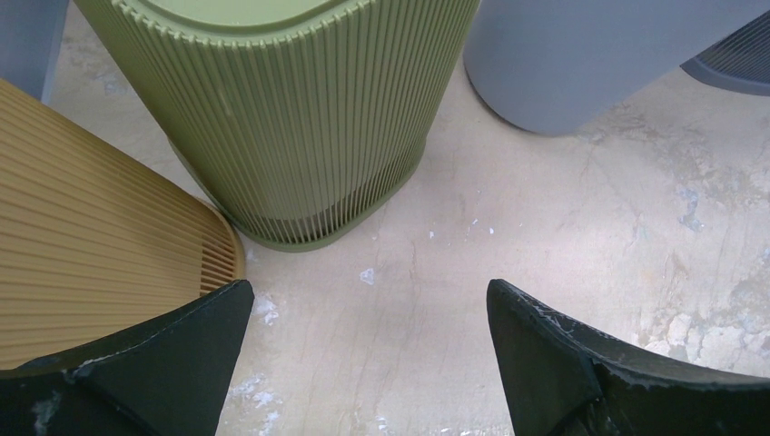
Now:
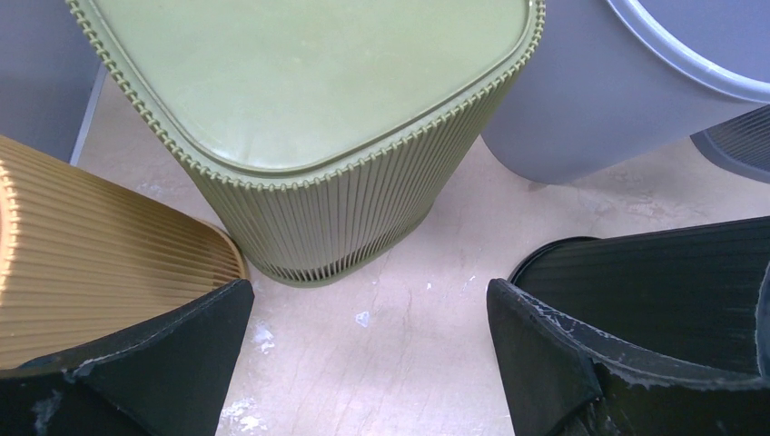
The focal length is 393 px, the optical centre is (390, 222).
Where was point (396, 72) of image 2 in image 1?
out of view
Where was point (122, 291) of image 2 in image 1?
[93, 224]
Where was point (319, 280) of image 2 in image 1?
[316, 240]
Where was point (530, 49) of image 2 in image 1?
out of view
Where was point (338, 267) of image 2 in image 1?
[335, 220]
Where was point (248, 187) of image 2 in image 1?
[220, 46]
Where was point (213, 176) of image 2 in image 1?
[177, 36]
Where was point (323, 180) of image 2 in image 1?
[308, 33]
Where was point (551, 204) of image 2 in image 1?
[544, 139]
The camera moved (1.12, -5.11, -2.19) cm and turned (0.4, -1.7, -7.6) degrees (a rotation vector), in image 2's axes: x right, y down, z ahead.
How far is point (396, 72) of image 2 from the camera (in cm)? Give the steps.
In image 1: out of view, so can't triangulate
Depth ~ 17.3 cm
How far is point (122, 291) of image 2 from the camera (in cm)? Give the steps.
In image 1: (93, 224)
Lens distortion: small
Without the rotation = (93, 224) rotated by (-0.4, 1.7, 7.6) degrees = (113, 189)
Parallax in y = 189 - 291 = -102 px
Pixels from centre = 189 - 222 = -33 px
Depth = (focal length * move down - pixels from centre * move ahead) / parallax = (393 * (-5.11) - (-33) * (-2.19)) / (-102) = (-2008.23 - 72.27) / (-102) = -2080.5 / (-102) = 20.4 cm
